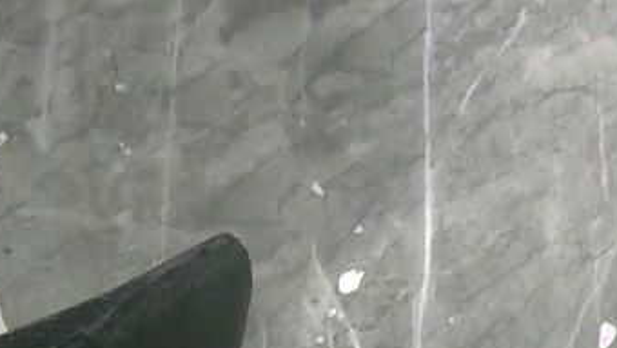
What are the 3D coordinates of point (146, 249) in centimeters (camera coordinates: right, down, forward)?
(-3.9, 1.9, 21.0)

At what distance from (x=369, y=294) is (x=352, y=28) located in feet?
0.259

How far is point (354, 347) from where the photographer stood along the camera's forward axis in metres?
0.232

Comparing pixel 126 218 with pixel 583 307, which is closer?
pixel 126 218

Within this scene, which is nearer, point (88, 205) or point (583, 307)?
point (88, 205)

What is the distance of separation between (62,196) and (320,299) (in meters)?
0.073

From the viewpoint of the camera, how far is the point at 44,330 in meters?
0.106

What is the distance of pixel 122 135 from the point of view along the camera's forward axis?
0.208 meters

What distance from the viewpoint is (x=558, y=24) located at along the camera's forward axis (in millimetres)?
266

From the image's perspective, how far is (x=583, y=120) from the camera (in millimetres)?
270

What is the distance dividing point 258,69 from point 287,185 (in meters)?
0.033

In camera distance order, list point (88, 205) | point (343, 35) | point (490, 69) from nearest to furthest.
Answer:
1. point (88, 205)
2. point (343, 35)
3. point (490, 69)

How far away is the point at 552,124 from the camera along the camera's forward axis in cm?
26.4

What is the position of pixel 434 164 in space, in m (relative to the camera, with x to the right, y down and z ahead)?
(0.040, -0.003, 0.244)

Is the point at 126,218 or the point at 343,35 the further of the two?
the point at 343,35

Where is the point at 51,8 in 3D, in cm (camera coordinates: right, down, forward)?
(-5.9, -4.0, 20.3)

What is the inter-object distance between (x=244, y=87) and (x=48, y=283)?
0.068m

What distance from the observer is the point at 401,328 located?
23.8 centimetres

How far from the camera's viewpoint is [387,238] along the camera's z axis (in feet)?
0.778

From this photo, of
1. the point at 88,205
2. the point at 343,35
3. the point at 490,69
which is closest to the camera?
the point at 88,205

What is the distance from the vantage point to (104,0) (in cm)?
20.7
